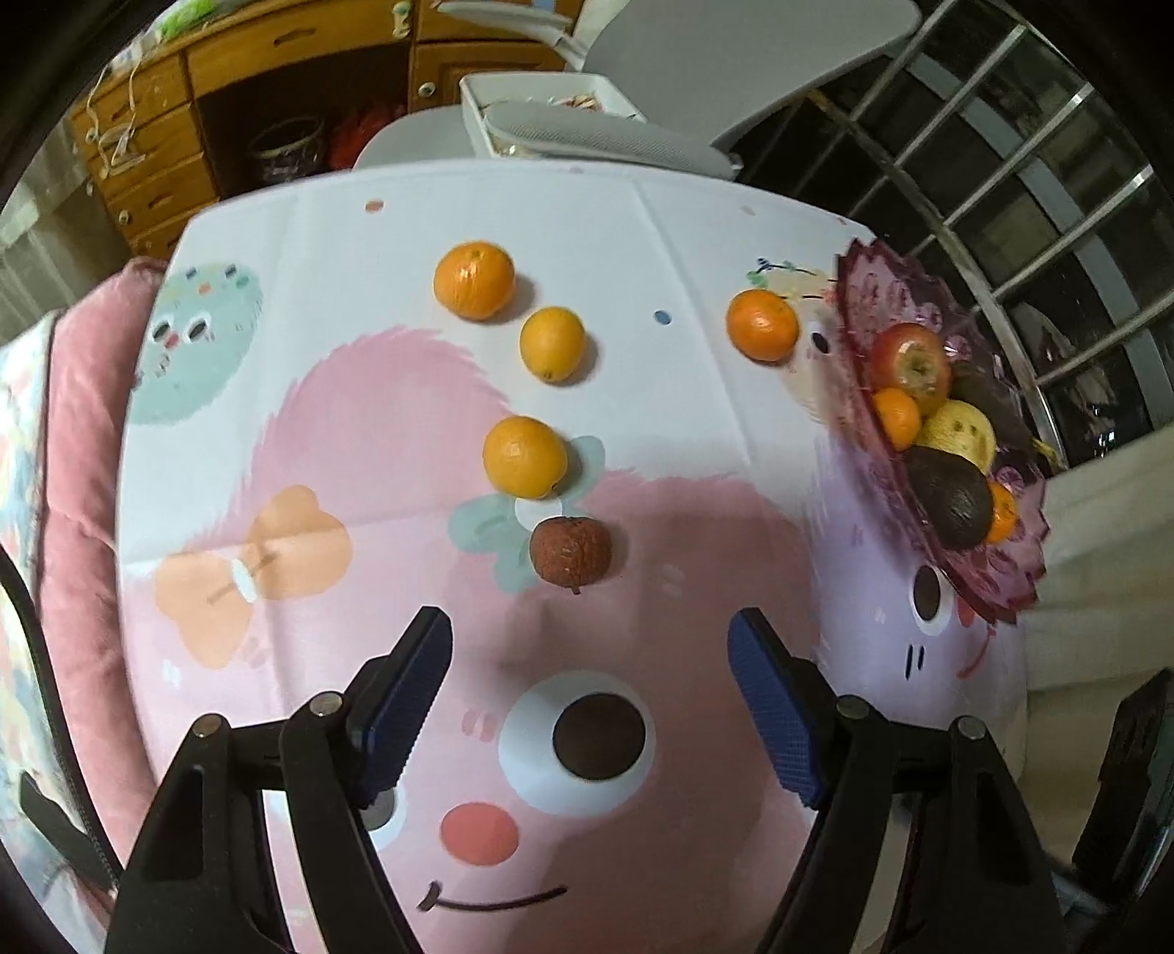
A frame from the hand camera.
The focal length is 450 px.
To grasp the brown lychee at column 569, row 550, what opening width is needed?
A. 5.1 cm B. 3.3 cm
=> B. 3.3 cm
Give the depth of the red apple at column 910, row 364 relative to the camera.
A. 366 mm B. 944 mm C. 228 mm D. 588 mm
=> C. 228 mm
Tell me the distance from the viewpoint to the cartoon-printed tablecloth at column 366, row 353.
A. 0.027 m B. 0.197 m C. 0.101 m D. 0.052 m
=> B. 0.197 m
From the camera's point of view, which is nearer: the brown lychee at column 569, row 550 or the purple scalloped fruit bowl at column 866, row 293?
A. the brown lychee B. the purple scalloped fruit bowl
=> A. the brown lychee
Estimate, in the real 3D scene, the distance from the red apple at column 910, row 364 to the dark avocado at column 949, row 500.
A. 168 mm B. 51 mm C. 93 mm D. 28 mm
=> C. 93 mm
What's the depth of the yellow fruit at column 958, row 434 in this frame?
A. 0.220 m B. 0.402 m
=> A. 0.220 m
